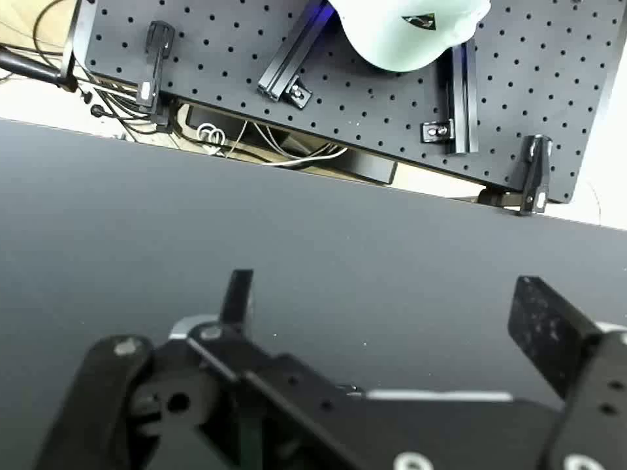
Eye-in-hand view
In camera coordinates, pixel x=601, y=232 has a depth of sixty-eight centimetres.
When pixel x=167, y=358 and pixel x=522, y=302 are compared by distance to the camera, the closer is pixel x=167, y=358.
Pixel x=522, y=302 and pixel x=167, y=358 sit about eleven centimetres from each other.
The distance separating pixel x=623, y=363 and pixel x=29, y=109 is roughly one hundred forty-seven centimetres.
